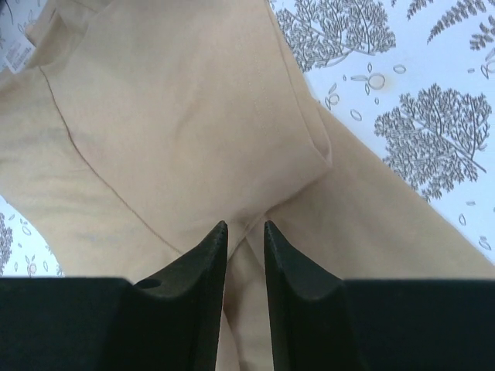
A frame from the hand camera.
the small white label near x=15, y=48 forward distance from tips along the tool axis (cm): 18.6
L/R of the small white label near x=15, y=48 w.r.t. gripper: left
